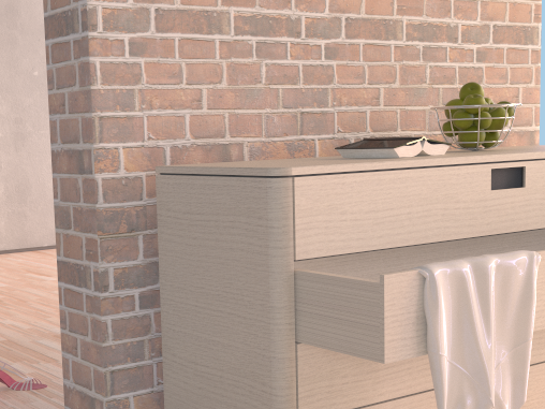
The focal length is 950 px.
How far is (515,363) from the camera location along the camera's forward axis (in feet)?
5.52

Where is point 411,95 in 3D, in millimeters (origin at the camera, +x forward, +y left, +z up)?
(2451, -345, 272)

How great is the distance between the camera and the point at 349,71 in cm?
232

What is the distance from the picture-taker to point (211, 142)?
2.08 m

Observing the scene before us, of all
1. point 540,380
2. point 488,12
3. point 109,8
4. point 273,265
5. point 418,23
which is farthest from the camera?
point 488,12

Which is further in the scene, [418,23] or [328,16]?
[418,23]

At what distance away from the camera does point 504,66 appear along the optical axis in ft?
8.75

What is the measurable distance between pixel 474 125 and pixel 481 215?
0.42 meters

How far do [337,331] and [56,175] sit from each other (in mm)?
790

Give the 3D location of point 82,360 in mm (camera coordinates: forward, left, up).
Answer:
(2009, 410, -335)

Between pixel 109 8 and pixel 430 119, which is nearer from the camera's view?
pixel 109 8

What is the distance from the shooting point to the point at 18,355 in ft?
9.56

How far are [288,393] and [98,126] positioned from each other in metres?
0.67

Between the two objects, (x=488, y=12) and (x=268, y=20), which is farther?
(x=488, y=12)

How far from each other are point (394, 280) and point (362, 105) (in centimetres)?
93

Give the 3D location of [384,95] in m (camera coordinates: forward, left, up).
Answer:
(2.39, -0.27, 0.27)

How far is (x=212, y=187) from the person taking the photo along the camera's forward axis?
5.79 feet

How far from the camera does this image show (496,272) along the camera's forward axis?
1.64 metres

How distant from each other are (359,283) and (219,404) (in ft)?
1.45

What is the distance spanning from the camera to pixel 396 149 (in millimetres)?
1913

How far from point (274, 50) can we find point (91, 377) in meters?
0.83

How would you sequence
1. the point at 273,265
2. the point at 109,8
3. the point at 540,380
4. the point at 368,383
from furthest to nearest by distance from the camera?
the point at 540,380, the point at 109,8, the point at 368,383, the point at 273,265

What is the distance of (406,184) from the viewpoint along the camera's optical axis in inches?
70.9
